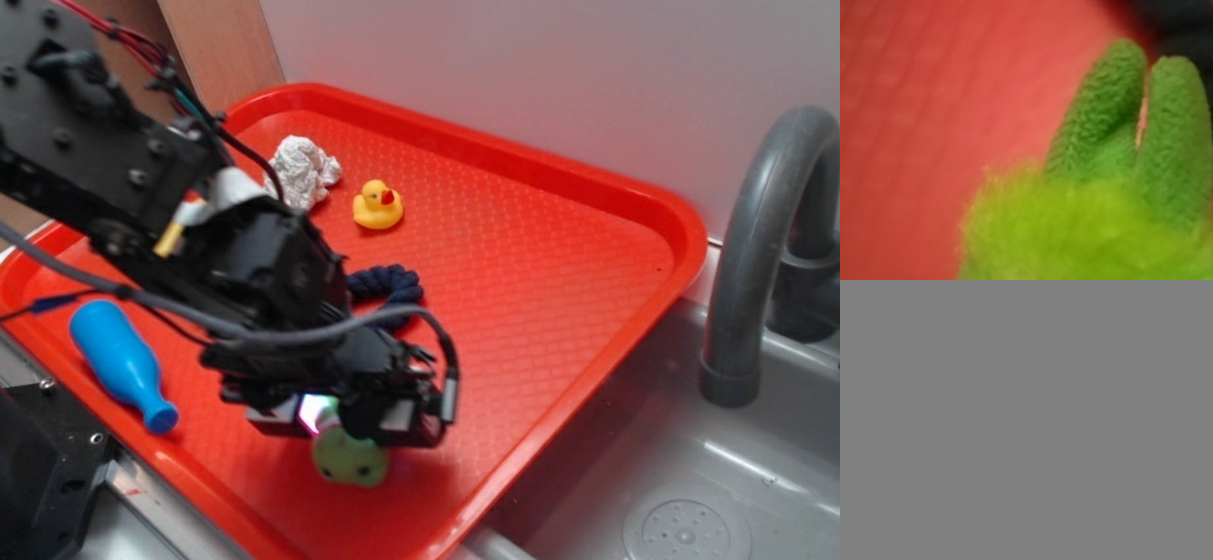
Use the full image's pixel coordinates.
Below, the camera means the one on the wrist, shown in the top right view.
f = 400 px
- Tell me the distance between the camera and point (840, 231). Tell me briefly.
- Roughly 0.093 metres from the viewpoint.
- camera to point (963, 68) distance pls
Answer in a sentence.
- It's 0.099 metres away.
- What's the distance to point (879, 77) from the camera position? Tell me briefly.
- Roughly 0.104 metres.
